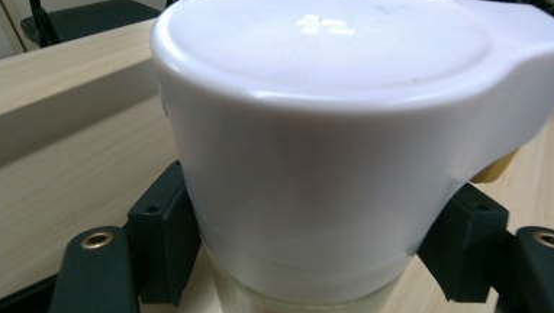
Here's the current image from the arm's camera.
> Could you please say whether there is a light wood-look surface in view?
Yes, there is.
> i need the depth for the jar seen at (312, 197)
5.5 centimeters.
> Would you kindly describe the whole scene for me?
A white, rounded item with a smooth top and a part sticking out to the right fills much of the view, with a clear section visible beneath it. Black gripper fingers sit on either side of it. Behind it is a light wood-look surface, with part of a dark chair in the upper left corner.
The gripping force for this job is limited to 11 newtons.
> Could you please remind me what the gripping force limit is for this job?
11 newtons
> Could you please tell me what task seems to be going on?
Gripping a container
